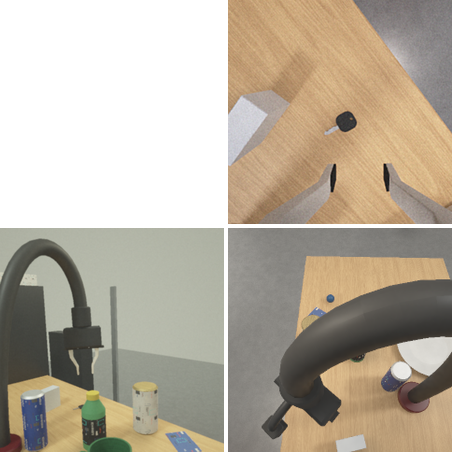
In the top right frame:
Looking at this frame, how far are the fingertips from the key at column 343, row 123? About 0.115 m
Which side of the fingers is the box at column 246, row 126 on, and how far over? Left by 0.114 m
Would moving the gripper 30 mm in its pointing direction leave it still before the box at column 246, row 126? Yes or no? Yes
